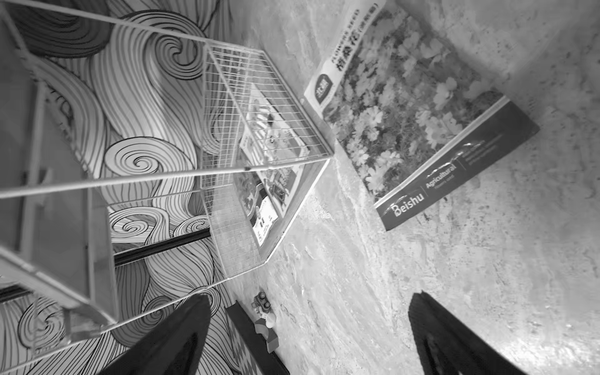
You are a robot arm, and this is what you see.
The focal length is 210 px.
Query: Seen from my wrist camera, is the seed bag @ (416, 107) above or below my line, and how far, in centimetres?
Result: up 6.7 centimetres
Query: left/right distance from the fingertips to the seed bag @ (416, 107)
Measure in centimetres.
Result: right 7.9 centimetres
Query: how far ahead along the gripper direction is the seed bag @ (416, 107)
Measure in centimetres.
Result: 9.8 centimetres
